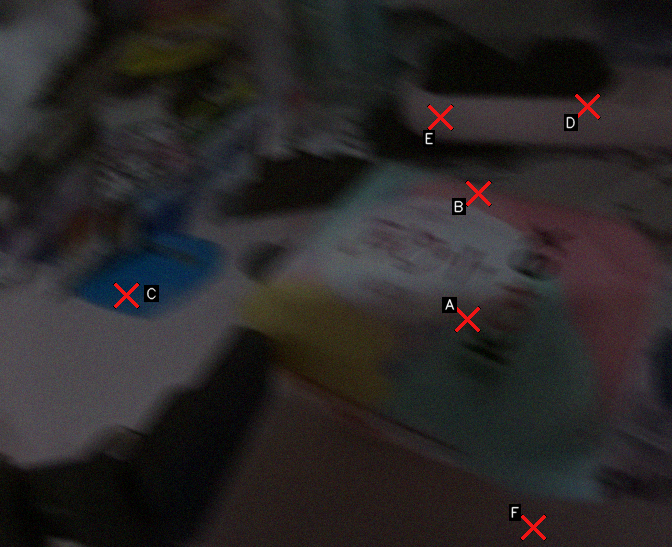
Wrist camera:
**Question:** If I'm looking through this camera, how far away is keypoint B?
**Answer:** 13cm

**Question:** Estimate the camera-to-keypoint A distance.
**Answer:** 11cm

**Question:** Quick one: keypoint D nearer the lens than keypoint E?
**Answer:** yes

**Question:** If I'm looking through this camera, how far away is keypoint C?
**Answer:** 22cm

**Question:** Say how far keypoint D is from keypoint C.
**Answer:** 21cm

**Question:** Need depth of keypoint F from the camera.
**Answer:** 12cm

